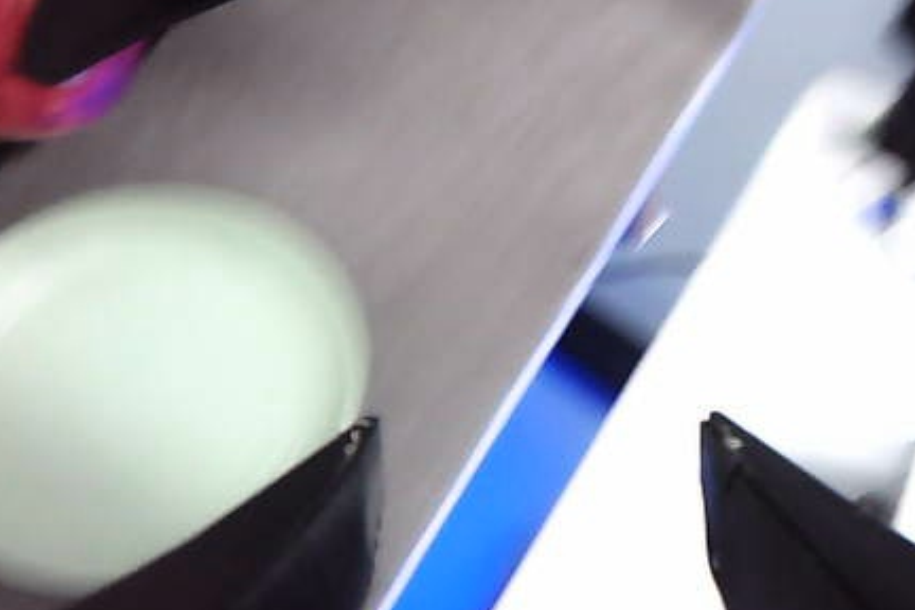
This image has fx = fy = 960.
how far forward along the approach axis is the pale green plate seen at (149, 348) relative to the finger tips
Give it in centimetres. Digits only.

32.4

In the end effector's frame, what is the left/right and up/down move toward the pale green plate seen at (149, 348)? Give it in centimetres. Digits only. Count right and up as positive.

-19.5, -13.9

